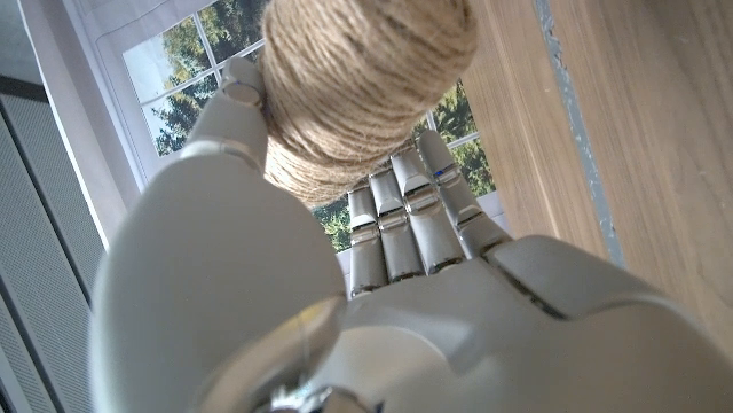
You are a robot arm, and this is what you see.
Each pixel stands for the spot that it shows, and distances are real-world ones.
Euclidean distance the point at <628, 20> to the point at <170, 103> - 75.4 cm
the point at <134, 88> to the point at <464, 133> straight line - 75.0 cm
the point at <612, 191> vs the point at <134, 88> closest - the point at <612, 191>
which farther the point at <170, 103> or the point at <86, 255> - the point at <86, 255>
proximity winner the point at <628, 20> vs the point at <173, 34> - the point at <628, 20>
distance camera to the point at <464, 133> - 53.0 cm
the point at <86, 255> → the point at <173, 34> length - 103.3 cm
